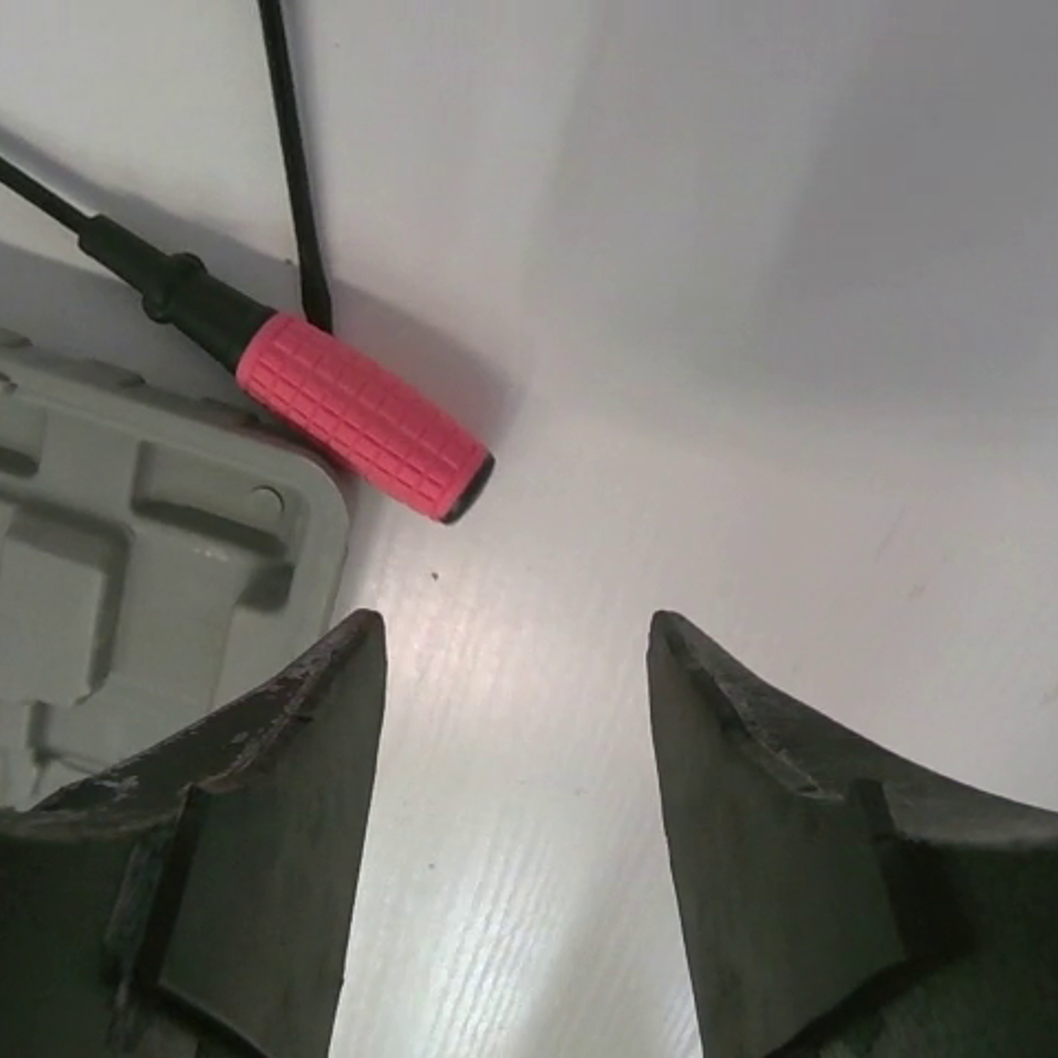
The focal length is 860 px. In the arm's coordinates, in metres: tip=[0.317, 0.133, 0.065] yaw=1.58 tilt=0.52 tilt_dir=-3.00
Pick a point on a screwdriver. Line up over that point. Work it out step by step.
Screwdriver: pixel (369, 417)
Spot straight below the gripper: (534, 509)
Offset right in the image ≈ -0.033 m
Offset up in the image ≈ 0.026 m
Image right, in the arm's axes = (cos(yaw), sin(yaw)) = (cos(1.58), sin(1.58)) = (-0.009, 1.000)
Image up, in the arm's axes = (-sin(yaw), cos(yaw)) = (-1.000, -0.009)
Move = offset right × image right + offset up × image up = -0.033 × (-0.009, 1.000) + 0.026 × (-1.000, -0.009) = (-0.026, -0.033) m
Goal = tip + move = (0.317, 0.133) + (-0.026, -0.033) = (0.291, 0.100) m
Distance to move = √((-0.026)² + (-0.033)²) = 0.042 m
Already lined up (within 0.02 m)? 0.042 ≥ 0.02, so no
